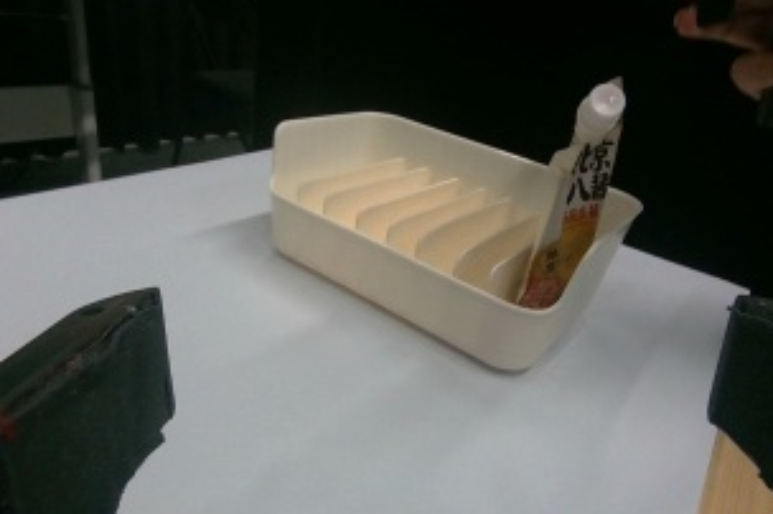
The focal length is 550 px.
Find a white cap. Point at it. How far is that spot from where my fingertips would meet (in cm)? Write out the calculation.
Where the fingertips would meet: at (436, 329), depth ≈ 11.4 cm
White cap: at (601, 108), depth ≈ 28.0 cm
Forward = object depth - fingertip depth = 28.0 - 11.4 = 16.6 cm
Right of the fingertips ≈ 9.8 cm
Down from the fingertips ≈ -10.2 cm
Distance = √(forward² + right² + down²) = √(16.6² + 9.8² + (-10.2)²) = 21.8 cm
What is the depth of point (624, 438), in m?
0.300
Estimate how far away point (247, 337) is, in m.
0.323
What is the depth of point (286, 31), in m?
1.353
